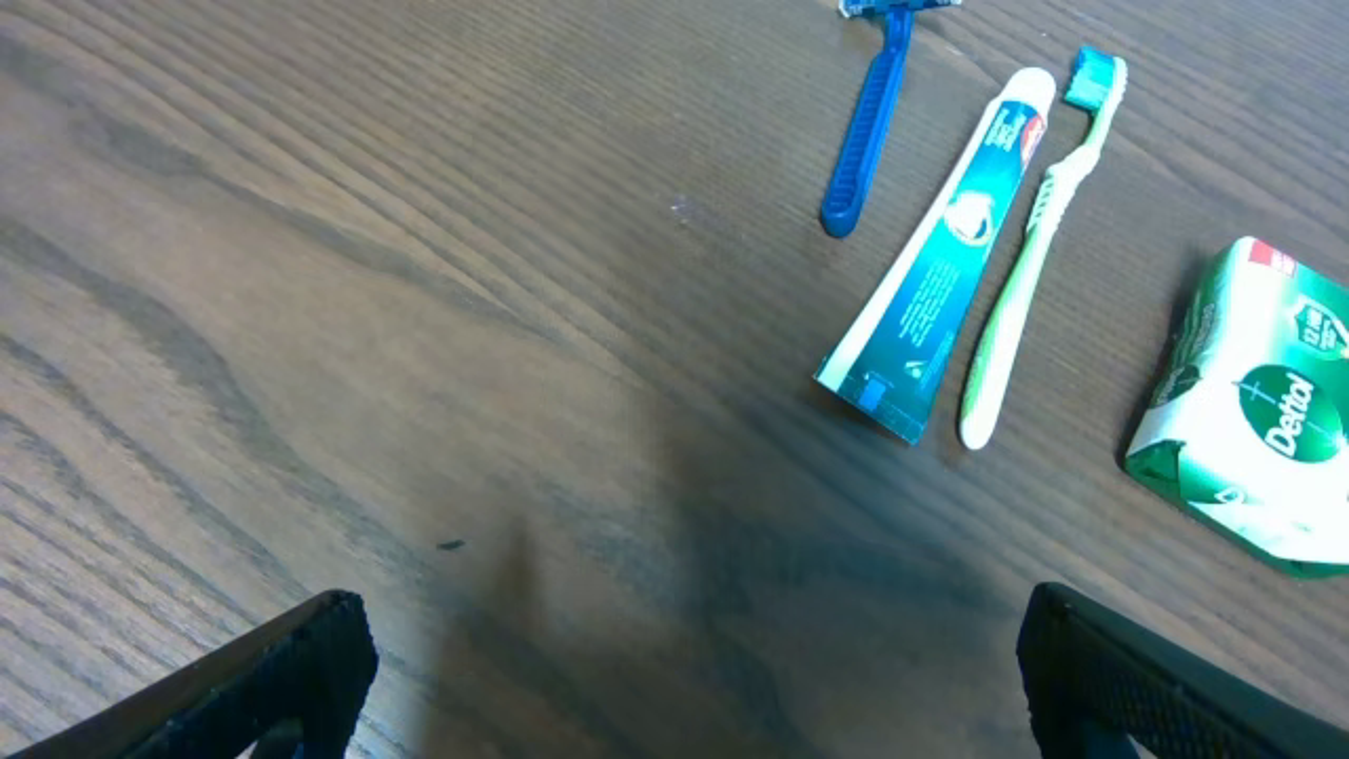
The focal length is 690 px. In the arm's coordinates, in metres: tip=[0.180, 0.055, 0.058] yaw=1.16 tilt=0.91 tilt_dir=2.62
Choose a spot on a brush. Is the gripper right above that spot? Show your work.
Brush: at (1103, 70)
Where the gripper would land: (630, 657)
Offset right in the picture ≈ 0.169 m
Offset up in the picture ≈ 0.206 m
Picture right, in the arm's axes = (cos(yaw), sin(yaw)) = (cos(1.16), sin(1.16)) = (0.399, 0.917)
Picture up, in the arm's axes = (-sin(yaw), cos(yaw)) = (-0.917, 0.399)
Move = offset right · picture right + offset up · picture up = 0.169 · (0.399, 0.917) + 0.206 · (-0.917, 0.399) = (-0.121, 0.237) m
Goal = tip + move = (0.180, 0.055) + (-0.121, 0.237) = (0.059, 0.292) m
Distance to move = √((-0.121)² + 0.237²) = 0.266 m
Lined up (within 0.02 m)? 0.266 ≥ 0.02, so no
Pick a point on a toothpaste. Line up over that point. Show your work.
Toothpaste: at (882, 370)
Where the gripper would land: (630, 657)
Offset right in the picture ≈ 0.065 m
Offset up in the picture ≈ 0.074 m
Picture right, in the arm's axes = (cos(yaw), sin(yaw)) = (cos(1.16), sin(1.16)) = (0.399, 0.917)
Picture up, in the arm's axes = (-sin(yaw), cos(yaw)) = (-0.917, 0.399)
Move = offset right · picture right + offset up · picture up = 0.065 · (0.399, 0.917) + 0.074 · (-0.917, 0.399) = (-0.042, 0.089) m
Goal = tip + move = (0.180, 0.055) + (-0.042, 0.089) = (0.138, 0.144) m
Distance to move = √((-0.042)² + 0.089²) = 0.098 m
Lined up before moving (within 0.02 m)? 0.098 ≥ 0.02, so no
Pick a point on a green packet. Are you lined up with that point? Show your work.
Green packet: at (1238, 450)
Where the gripper would land: (630, 657)
Offset right in the picture ≈ 0.152 m
Offset up in the picture ≈ 0.050 m
Picture right, in the arm's axes = (cos(yaw), sin(yaw)) = (cos(1.16), sin(1.16)) = (0.399, 0.917)
Picture up, in the arm's axes = (-sin(yaw), cos(yaw)) = (-0.917, 0.399)
Move = offset right · picture right + offset up · picture up = 0.152 · (0.399, 0.917) + 0.050 · (-0.917, 0.399) = (0.015, 0.159) m
Goal = tip + move = (0.180, 0.055) + (0.015, 0.159) = (0.195, 0.214) m
Distance to move = √(0.015² + 0.159²) = 0.160 m
Lined up (within 0.02 m)? 0.160 ≥ 0.02, so no
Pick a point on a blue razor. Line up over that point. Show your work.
Blue razor: at (858, 157)
Where the gripper would land: (630, 657)
Offset right in the picture ≈ 0.068 m
Offset up in the picture ≈ 0.154 m
Picture right, in the arm's axes = (cos(yaw), sin(yaw)) = (cos(1.16), sin(1.16)) = (0.399, 0.917)
Picture up, in the arm's axes = (-sin(yaw), cos(yaw)) = (-0.917, 0.399)
Move = offset right · picture right + offset up · picture up = 0.068 · (0.399, 0.917) + 0.154 · (-0.917, 0.399) = (-0.114, 0.124) m
Goal = tip + move = (0.180, 0.055) + (-0.114, 0.124) = (0.066, 0.179) m
Distance to move = √((-0.114)² + 0.124²) = 0.168 m
Lined up before moving (within 0.02 m)? 0.168 ≥ 0.02, so no
